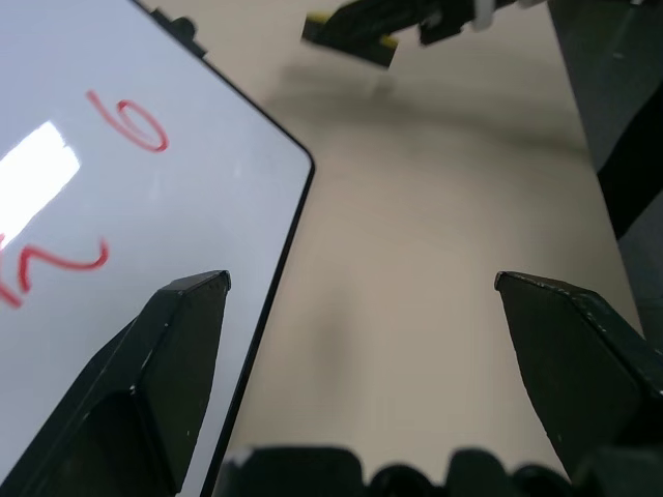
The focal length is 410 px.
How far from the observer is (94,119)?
162 mm

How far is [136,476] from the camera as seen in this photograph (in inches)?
2.42

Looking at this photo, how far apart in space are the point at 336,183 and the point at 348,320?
99mm

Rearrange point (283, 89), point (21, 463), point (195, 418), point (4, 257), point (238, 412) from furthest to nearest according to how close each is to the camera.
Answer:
1. point (283, 89)
2. point (238, 412)
3. point (4, 257)
4. point (195, 418)
5. point (21, 463)

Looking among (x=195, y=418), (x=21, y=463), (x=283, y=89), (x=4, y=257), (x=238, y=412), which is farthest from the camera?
(x=283, y=89)

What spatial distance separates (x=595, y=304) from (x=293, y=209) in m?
0.19

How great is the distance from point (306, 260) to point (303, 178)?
0.197 feet

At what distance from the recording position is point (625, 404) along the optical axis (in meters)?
0.06

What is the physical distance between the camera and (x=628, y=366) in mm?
61

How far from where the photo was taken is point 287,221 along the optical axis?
0.770ft

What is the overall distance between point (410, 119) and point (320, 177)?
3.67 inches

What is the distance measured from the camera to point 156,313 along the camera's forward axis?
0.07 m

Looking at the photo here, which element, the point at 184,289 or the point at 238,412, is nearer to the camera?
the point at 184,289

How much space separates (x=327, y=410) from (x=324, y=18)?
9.40 inches

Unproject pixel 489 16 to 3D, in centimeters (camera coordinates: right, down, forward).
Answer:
(9.3, -13.9, 23.9)

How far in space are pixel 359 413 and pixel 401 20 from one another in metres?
0.22

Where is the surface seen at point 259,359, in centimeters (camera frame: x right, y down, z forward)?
(-3.4, 5.1, 19.1)

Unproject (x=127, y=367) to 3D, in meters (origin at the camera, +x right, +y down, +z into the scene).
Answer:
(-0.030, 0.018, 0.060)

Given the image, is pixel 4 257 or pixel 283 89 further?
pixel 283 89

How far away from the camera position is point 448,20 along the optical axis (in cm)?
24.2

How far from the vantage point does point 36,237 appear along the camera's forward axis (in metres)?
0.14

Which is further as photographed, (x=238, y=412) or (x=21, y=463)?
(x=238, y=412)

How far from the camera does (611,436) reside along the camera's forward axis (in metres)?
0.06
